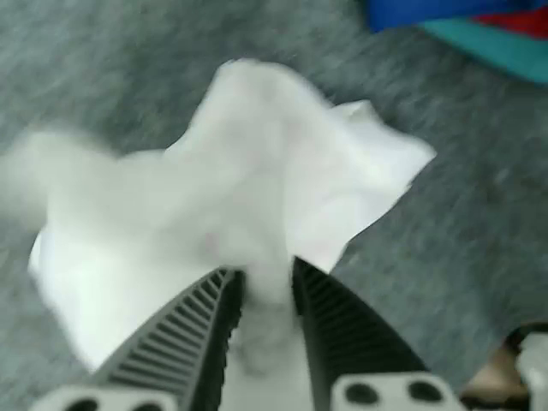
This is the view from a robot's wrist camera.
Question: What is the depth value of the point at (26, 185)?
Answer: Roughly 233 mm from the viewpoint.

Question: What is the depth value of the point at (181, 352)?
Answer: Roughly 88 mm from the viewpoint.

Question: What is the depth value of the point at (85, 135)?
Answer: Roughly 231 mm from the viewpoint.

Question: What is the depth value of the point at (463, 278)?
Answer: Roughly 229 mm from the viewpoint.

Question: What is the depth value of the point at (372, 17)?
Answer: Roughly 201 mm from the viewpoint.

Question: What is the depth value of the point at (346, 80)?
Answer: Roughly 226 mm from the viewpoint.

